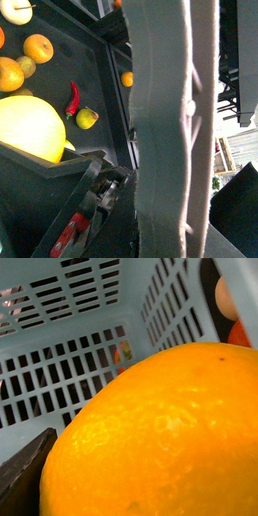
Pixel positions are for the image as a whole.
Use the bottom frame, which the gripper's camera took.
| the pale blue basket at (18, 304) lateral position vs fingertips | 11.6 cm to the left |
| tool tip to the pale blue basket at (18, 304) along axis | 17.0 cm |
